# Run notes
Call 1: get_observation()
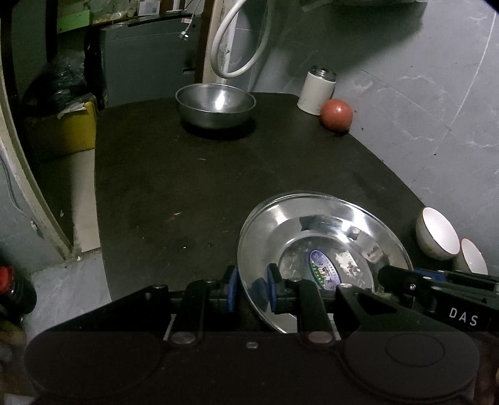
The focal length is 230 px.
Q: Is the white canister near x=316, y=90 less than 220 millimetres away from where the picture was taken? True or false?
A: false
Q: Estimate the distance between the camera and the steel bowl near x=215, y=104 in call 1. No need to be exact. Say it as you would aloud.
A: three hundred sixty millimetres
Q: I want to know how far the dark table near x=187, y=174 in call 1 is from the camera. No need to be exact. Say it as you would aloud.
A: two hundred seventy-two millimetres
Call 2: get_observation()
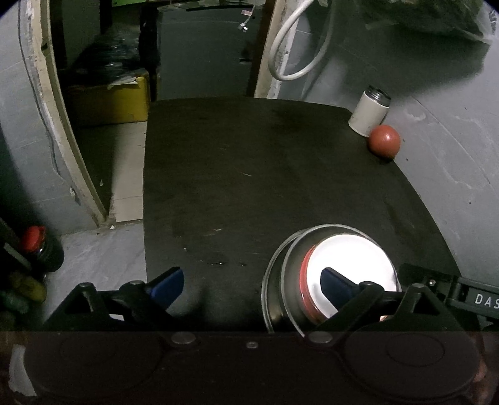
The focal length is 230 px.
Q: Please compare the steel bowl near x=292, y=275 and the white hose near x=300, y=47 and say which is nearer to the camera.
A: the steel bowl
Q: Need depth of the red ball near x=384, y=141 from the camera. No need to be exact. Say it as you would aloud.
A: three hundred eighty-seven millimetres
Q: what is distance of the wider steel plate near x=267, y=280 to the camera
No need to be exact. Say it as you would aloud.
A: one hundred ninety-eight millimetres
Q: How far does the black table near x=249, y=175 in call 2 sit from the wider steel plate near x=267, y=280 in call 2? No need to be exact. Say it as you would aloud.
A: one hundred sixty-six millimetres
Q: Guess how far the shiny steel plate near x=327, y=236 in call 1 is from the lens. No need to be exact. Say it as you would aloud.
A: two hundred twenty millimetres
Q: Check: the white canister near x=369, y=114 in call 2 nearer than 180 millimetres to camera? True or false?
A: false
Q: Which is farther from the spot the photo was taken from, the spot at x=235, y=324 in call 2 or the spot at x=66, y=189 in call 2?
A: the spot at x=66, y=189 in call 2
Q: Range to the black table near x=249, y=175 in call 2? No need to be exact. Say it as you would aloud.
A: three hundred twenty millimetres
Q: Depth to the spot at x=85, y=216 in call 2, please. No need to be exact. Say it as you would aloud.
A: eight hundred ninety-seven millimetres
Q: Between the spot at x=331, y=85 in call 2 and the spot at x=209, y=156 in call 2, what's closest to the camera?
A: the spot at x=209, y=156 in call 2
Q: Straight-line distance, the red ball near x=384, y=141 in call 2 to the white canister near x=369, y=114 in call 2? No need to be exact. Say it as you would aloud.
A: seventy-nine millimetres
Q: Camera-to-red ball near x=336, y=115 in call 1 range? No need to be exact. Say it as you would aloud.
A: four hundred eight millimetres
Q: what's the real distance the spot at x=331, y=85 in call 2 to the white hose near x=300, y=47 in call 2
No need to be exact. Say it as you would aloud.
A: one hundred sixty-two millimetres
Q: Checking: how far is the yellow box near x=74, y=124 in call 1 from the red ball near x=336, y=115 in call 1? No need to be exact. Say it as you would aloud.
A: one thousand five hundred twenty-five millimetres
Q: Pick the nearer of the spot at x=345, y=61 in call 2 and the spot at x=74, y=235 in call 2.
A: the spot at x=345, y=61 in call 2
